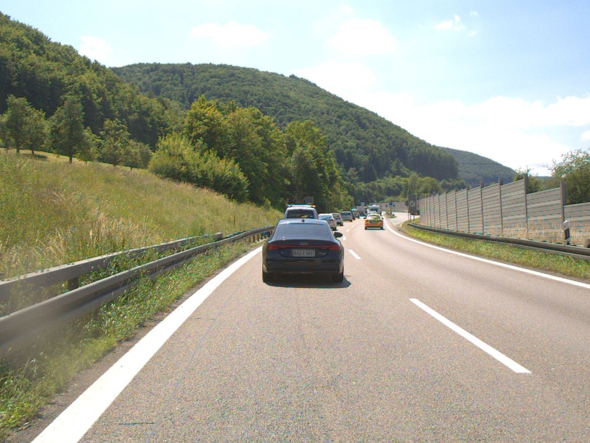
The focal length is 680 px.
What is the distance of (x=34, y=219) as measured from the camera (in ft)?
54.8

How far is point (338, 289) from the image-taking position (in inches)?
563

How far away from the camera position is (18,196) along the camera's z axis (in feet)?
54.9

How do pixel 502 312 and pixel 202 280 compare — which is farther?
pixel 202 280

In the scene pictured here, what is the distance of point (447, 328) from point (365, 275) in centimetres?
813

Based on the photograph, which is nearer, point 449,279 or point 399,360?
point 399,360

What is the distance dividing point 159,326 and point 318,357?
9.21ft

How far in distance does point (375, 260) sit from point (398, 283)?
7630 mm

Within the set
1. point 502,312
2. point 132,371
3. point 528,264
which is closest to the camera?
point 132,371

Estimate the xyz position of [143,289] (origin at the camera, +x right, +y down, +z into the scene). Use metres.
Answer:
(-2.10, 0.90, 9.50)

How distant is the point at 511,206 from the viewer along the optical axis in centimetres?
3131

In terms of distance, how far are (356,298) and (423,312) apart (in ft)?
6.37

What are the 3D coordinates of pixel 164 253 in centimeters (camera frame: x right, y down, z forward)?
(-284, 67, 1492)

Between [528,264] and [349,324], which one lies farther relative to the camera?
[528,264]

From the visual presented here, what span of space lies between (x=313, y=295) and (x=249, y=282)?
9.40 ft

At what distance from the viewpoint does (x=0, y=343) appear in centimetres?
551

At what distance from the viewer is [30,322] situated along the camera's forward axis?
6.00m

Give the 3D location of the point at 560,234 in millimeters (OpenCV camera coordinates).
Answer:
(8424, 382, 21815)

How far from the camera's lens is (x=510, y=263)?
22027mm

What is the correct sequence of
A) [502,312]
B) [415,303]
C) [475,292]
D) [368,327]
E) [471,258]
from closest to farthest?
[368,327] < [502,312] < [415,303] < [475,292] < [471,258]

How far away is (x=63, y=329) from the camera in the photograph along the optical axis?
7388 mm

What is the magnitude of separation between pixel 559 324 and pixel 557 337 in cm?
105

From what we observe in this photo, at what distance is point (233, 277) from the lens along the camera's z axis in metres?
16.6
